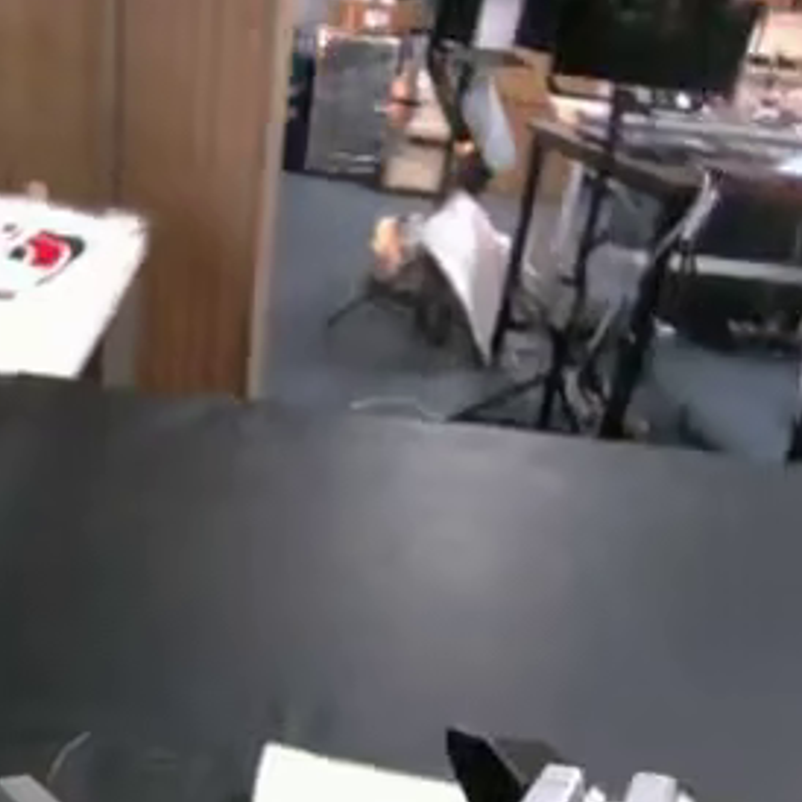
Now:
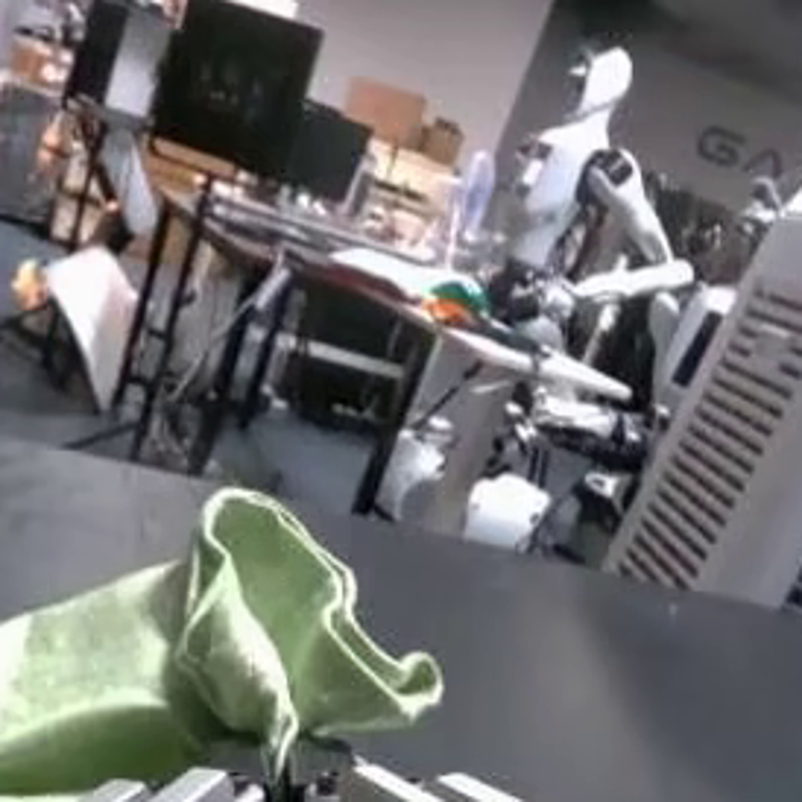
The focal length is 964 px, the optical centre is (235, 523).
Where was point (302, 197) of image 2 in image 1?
[682, 98]
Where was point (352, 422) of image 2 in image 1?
[754, 340]
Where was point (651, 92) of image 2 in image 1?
out of view
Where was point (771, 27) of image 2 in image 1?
out of view
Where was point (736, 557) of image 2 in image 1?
out of view
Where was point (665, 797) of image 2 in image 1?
out of view
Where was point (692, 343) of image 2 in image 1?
out of view
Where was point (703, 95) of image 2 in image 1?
out of view
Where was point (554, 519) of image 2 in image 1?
out of view
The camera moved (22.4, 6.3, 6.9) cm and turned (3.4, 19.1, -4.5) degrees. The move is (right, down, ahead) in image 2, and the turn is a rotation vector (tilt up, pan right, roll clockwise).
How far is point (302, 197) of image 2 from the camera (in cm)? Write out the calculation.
In image 1: (682, 98)
Lens distortion: small
With the camera's turn undone = (682, 98) rotated by (-3.4, -19.1, 4.5) degrees = (353, 220)
Parallax in x = 353 - 302 = 51 px
Pixels from centre = 353 - 235 = 118 px
Depth = (focal length × move right - pixels from centre × move ahead) / parallax = (964 × 22.4 - 118 × 6.9) / 51 = (21593.6 - 814.2) / 51 = 20779.4 / 51 = 407.4 cm
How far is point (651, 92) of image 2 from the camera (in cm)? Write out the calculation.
In image 1: out of view, so can't triangulate
Depth by eye ≈ 670.2 cm
